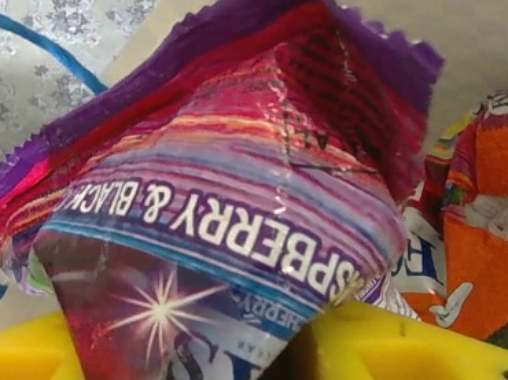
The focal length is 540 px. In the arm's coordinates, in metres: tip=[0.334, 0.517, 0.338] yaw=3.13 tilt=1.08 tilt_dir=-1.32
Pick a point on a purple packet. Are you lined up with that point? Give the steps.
Purple packet: at (243, 181)
Where the gripper would land if lowered vertically: (209, 316)
Error right in the picture ≈ 0.023 m
Error up in the picture ≈ 0.005 m
Picture right, in the arm's axes = (cos(yaw), sin(yaw)) = (cos(3.13), sin(3.13)) = (-1.000, 0.012)
Picture up, in the arm's axes = (-sin(yaw), cos(yaw)) = (-0.012, -1.000)
Move = error right × picture right + error up × picture up = 0.023 × (-1.000, 0.012) + 0.005 × (-0.012, -1.000) = (-0.023, -0.005) m
Target = tip + move = (0.334, 0.517) + (-0.023, -0.005) = (0.311, 0.512) m
Length of the move = √((-0.023)² + (-0.005)²) = 0.024 m
Lined up (within 0.02 m)? 0.024 ≥ 0.02, so no
